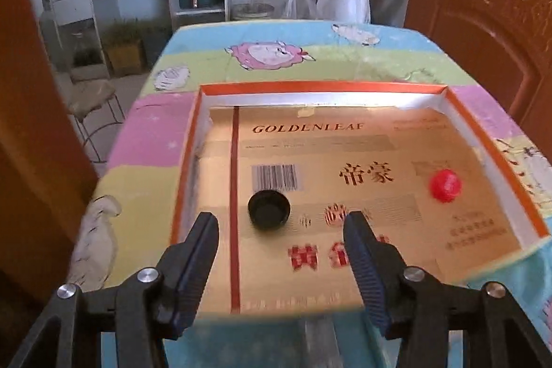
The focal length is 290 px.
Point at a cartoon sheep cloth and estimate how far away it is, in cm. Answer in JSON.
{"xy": [267, 54], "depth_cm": 43.1}
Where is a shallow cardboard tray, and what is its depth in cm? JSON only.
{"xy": [191, 144], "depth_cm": 23.9}
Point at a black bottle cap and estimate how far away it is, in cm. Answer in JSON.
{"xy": [268, 210], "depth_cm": 20.1}
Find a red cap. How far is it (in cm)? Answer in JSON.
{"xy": [445, 185], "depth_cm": 21.9}
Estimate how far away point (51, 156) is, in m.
0.165
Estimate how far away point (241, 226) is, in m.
0.204
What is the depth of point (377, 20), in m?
1.508
